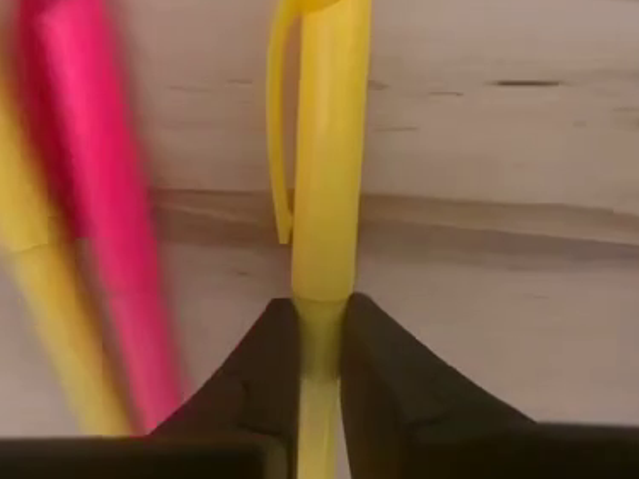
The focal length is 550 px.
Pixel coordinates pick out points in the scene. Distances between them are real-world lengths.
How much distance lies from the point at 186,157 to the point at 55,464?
7.7 centimetres

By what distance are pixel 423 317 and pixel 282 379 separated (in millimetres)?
58

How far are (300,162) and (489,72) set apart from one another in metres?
0.039

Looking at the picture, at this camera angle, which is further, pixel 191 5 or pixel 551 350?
pixel 551 350

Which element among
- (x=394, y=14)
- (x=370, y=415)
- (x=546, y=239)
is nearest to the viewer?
(x=370, y=415)

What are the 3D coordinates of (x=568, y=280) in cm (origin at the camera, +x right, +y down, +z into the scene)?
(5.3, 0.9, 12.4)

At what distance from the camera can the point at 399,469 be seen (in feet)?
0.224

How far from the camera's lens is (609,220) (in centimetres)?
12.0

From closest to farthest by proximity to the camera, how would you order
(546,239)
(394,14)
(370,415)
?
(370,415)
(394,14)
(546,239)

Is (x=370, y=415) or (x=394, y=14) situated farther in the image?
(x=394, y=14)

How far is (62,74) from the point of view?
0.289ft

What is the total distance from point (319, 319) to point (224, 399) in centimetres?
4.1

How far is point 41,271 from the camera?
10.1 centimetres

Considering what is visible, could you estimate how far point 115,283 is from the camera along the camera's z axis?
0.105m

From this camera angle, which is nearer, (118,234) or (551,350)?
(118,234)

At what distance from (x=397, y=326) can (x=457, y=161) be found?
38 mm

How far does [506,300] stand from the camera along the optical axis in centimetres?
12.3

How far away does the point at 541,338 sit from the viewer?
0.128 metres

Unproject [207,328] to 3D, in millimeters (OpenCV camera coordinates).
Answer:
(-24, 19, 117)

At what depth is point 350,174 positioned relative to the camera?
10.0cm

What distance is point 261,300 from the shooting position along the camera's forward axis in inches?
4.59

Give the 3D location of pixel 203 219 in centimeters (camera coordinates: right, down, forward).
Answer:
(-2.3, -0.4, 10.9)
